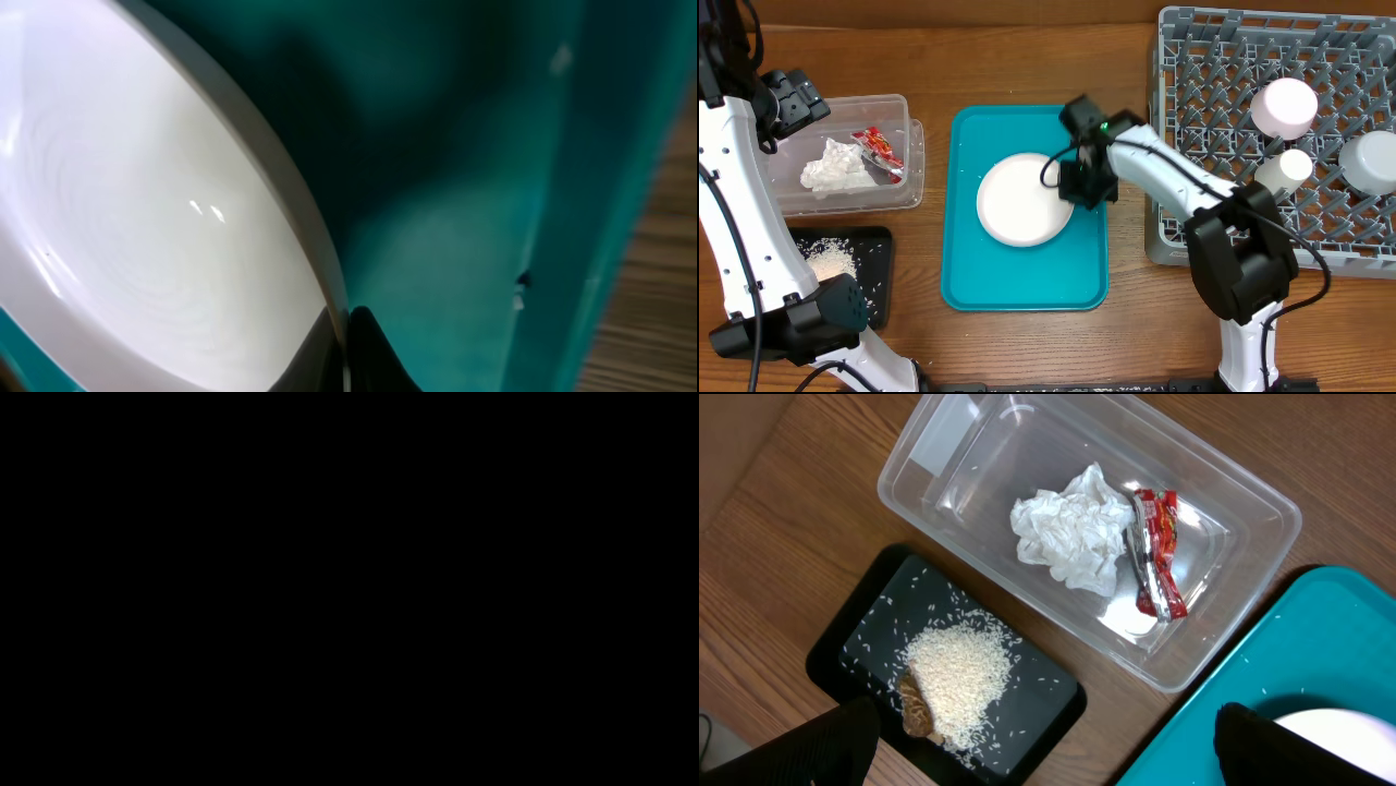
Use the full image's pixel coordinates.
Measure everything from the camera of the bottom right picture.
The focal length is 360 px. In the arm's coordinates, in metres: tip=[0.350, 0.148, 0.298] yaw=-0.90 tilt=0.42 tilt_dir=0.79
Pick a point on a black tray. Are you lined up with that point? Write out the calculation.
Black tray: at (852, 633)
Spot straight below the gripper: (1062, 621)
Gap right in the image ~ -0.252 m
Gap up in the image ~ -0.031 m
Image right, in the arm's axes = (cos(yaw), sin(yaw)) = (cos(-0.90), sin(-0.90)) = (0.622, -0.783)
Image up, in the arm's axes = (-sin(yaw), cos(yaw)) = (0.783, 0.622)
Move = gap right * image right + gap up * image up = -0.252 * (0.622, -0.783) + (-0.031) * (0.783, 0.622) = (-0.181, 0.178) m
Target = tip + move = (0.350, 0.148) + (-0.181, 0.178) = (0.169, 0.326) m
Distance to move = sqrt((-0.181)**2 + 0.178**2) = 0.254 m
Lined up (within 0.02 m)? 0.254 >= 0.02, so no
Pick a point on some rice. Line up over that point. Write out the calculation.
Rice: at (955, 678)
Spot straight below the gripper: (1062, 621)
Gap right in the image ~ -0.125 m
Gap up in the image ~ -0.080 m
Image right, in the arm's axes = (cos(yaw), sin(yaw)) = (cos(-0.90), sin(-0.90)) = (0.622, -0.783)
Image up, in the arm's axes = (-sin(yaw), cos(yaw)) = (0.783, 0.622)
Move = gap right * image right + gap up * image up = -0.125 * (0.622, -0.783) + (-0.080) * (0.783, 0.622) = (-0.140, 0.048) m
Target = tip + move = (0.350, 0.148) + (-0.140, 0.048) = (0.210, 0.196) m
Distance to move = sqrt((-0.140)**2 + 0.048**2) = 0.148 m
Lined up before the move (within 0.02 m)? 0.148 >= 0.02, so no
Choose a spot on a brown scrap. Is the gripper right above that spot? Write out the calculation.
Brown scrap: at (915, 704)
Spot straight below the gripper: (1062, 621)
Gap right in the image ~ -0.168 m
Gap up in the image ~ -0.108 m
Image right, in the arm's axes = (cos(yaw), sin(yaw)) = (cos(-0.90), sin(-0.90)) = (0.622, -0.783)
Image up, in the arm's axes = (-sin(yaw), cos(yaw)) = (0.783, 0.622)
Move = gap right * image right + gap up * image up = -0.168 * (0.622, -0.783) + (-0.108) * (0.783, 0.622) = (-0.189, 0.064) m
Target = tip + move = (0.350, 0.148) + (-0.189, 0.064) = (0.161, 0.212) m
Distance to move = sqrt((-0.189)**2 + 0.064**2) = 0.200 m
Lined up (within 0.02 m)? 0.200 >= 0.02, so no
